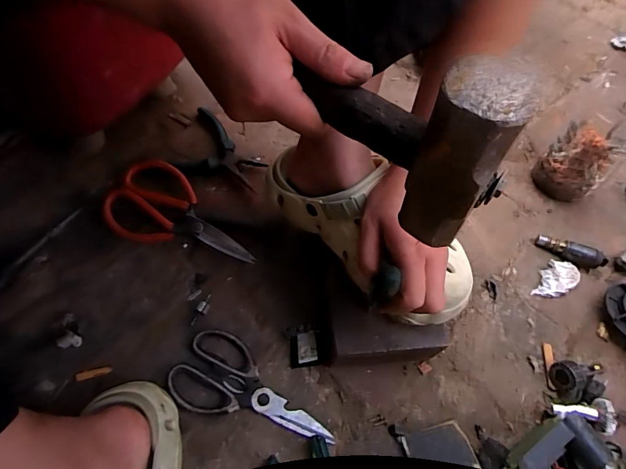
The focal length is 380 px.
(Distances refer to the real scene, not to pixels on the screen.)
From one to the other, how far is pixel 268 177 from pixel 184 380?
0.790 feet

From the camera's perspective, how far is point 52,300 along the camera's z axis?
1.464 ft

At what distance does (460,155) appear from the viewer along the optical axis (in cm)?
18.0

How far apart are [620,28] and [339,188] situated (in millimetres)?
953

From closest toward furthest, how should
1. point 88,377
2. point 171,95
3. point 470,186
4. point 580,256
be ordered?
1. point 470,186
2. point 88,377
3. point 580,256
4. point 171,95

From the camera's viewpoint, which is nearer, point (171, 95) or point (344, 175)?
point (344, 175)

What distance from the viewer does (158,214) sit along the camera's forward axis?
0.486 metres

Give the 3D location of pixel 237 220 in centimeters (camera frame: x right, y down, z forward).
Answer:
(-10.1, -1.9, 51.8)

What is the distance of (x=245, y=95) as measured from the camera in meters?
0.222

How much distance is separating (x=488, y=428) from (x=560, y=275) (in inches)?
9.21

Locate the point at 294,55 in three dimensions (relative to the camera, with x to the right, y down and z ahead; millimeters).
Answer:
(-11, -106, 228)

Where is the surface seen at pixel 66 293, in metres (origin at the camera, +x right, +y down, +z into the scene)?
(-0.287, 0.069, 0.455)

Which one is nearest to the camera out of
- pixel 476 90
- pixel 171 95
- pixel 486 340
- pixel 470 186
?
pixel 476 90

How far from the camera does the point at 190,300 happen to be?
456 mm

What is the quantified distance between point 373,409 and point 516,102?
0.352 meters

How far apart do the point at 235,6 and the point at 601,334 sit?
54.1 cm

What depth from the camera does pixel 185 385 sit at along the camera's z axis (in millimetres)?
401

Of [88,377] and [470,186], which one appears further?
[88,377]

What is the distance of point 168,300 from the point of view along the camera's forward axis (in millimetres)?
452

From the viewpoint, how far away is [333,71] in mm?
222

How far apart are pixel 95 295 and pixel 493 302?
0.487 metres

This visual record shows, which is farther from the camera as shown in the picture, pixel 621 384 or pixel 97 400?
pixel 621 384

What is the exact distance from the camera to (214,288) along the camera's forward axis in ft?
1.544
